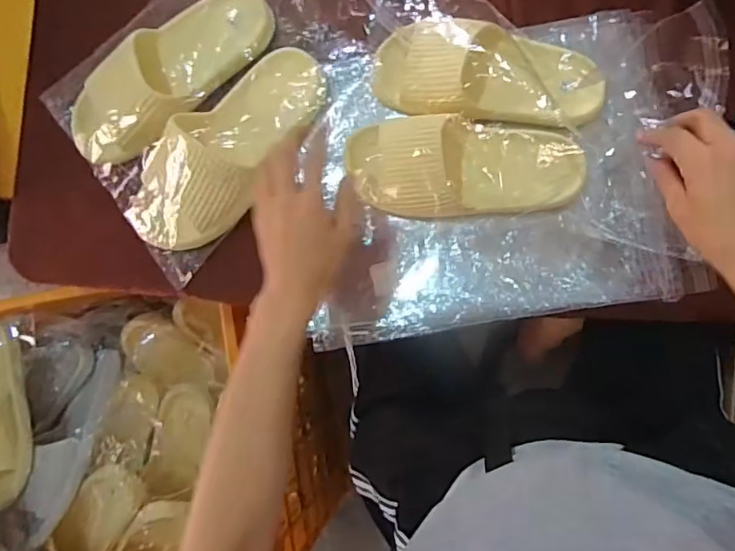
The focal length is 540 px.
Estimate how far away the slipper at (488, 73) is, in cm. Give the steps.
Edge pixels: (373, 61), (604, 81)
True size across the view ≈ 23.6 cm
Size in pixels = √((604 - 373)² + (81 - 61)²) = 232 px
Depth = focal length · true size / size in pixels = 540 · 23.6 / 232 = 54.9 cm
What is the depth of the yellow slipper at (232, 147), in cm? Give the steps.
Edge pixels: (298, 48), (152, 246)
True size across the view ≈ 25.8 cm
Size in pixels = √((298 - 152)² + (246 - 48)²) = 246 px
Depth = focal length · true size / size in pixels = 540 · 25.8 / 246 = 56.6 cm
